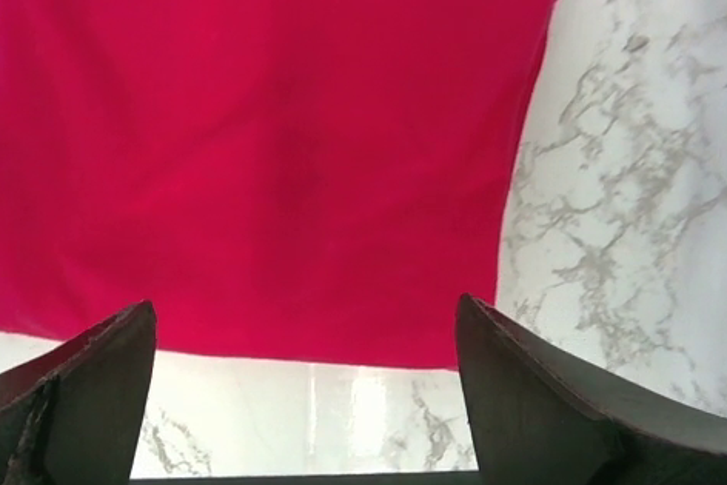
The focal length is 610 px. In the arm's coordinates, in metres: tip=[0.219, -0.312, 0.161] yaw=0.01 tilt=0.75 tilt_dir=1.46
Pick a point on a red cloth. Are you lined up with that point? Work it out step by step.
Red cloth: at (247, 85)
Going straight down, the gripper lands at: (276, 247)
Offset right in the image ≈ -0.012 m
Offset up in the image ≈ 0.071 m
Image right, in the arm's axes = (cos(yaw), sin(yaw)) = (cos(0.01), sin(0.01)) = (1.000, 0.010)
Image up, in the arm's axes = (-sin(yaw), cos(yaw)) = (-0.010, 1.000)
Move = offset right * image right + offset up * image up = -0.012 * (1.000, 0.010) + 0.071 * (-0.010, 1.000) = (-0.013, 0.071) m
New position = tip + move = (0.219, -0.312) + (-0.013, 0.071) = (0.206, -0.241) m
Length of the move = sqrt((-0.013)^2 + 0.071^2) = 0.072 m
Lined up (within 0.02 m)? 0.072 >= 0.02, so no
